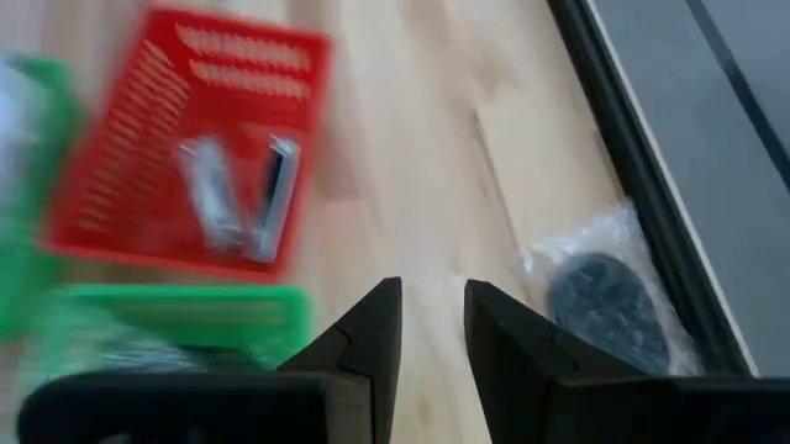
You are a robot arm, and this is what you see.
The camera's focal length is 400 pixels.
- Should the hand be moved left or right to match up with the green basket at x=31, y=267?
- I'd say left.
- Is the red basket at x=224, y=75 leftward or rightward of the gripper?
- Should be left.
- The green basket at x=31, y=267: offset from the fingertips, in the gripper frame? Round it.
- Go 19 centimetres left, 3 centimetres down and 8 centimetres forward.
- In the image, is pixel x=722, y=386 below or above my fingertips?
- Pixel x=722, y=386 appears below the fingertips in the image.
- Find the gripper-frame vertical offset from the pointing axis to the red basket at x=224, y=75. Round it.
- Go 5 centimetres up.
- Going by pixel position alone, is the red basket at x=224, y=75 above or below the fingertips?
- The red basket at x=224, y=75 appears above the fingertips in the photo.
